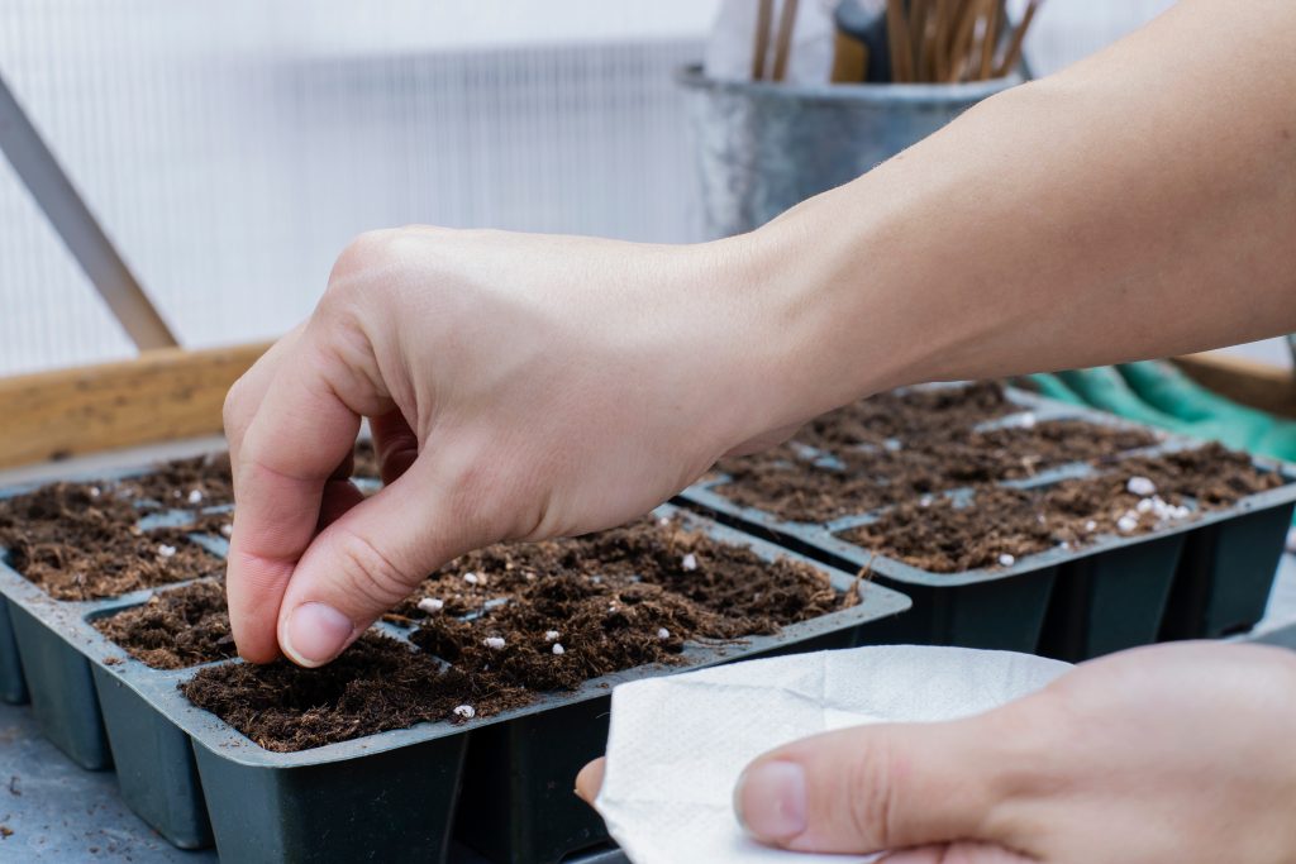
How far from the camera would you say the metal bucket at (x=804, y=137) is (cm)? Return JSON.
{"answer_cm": 102.3}
